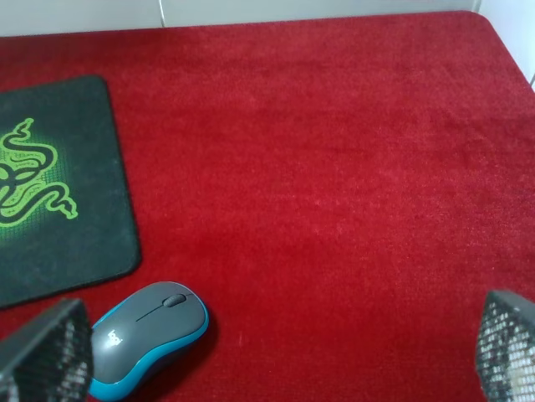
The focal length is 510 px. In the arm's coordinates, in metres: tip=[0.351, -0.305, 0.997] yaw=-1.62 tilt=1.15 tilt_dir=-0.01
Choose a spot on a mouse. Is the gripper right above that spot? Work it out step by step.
Mouse: at (150, 335)
Going straight down, the gripper lands: below the image
Gap right in the image ≈ -0.093 m
Gap up in the image ≈ 0.112 m
Image right, in the arm's axes = (cos(yaw), sin(yaw)) = (cos(-1.62), sin(-1.62)) = (-0.049, -0.999)
Image up, in the arm's axes = (-sin(yaw), cos(yaw)) = (0.999, -0.049)
Move = gap right × image right + gap up × image up = -0.093 × (-0.049, -0.999) + 0.112 × (0.999, -0.049) = (0.116, 0.087) m
New position = tip + move = (0.351, -0.305) + (0.116, 0.087) = (0.467, -0.218) m
Distance to move = √(0.116² + 0.087²) = 0.145 m
Lined up (within 0.02 m)? 0.145 ≥ 0.02, so no
